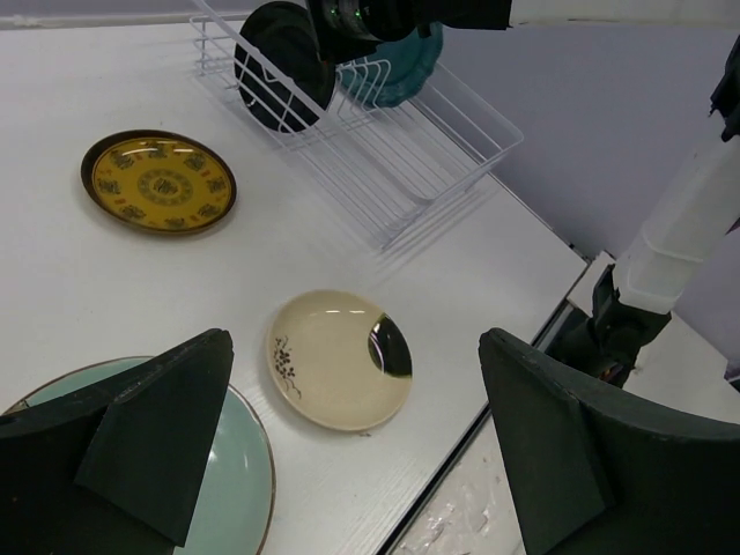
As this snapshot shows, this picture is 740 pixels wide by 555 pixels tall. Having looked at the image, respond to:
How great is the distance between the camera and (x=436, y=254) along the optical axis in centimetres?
61.4

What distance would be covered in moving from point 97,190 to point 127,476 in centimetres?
44.1

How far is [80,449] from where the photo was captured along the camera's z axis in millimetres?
73

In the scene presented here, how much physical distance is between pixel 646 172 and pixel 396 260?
450mm

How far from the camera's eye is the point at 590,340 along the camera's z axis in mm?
533

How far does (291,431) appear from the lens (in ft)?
1.30

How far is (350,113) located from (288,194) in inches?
9.60

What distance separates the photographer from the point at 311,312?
471 mm

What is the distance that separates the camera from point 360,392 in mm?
445

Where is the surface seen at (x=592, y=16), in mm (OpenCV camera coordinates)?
(158, -192, 322)

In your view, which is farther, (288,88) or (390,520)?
(288,88)

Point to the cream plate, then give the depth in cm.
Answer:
[339,359], 45.6 cm

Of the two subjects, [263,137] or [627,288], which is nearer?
[627,288]

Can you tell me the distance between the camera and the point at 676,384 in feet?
2.17

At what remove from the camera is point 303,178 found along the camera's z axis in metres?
0.59

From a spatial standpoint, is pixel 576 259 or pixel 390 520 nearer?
pixel 390 520

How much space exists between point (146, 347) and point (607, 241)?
74.0 cm

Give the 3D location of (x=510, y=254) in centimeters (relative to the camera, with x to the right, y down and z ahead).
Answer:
(20.8, -4.4, 68.7)
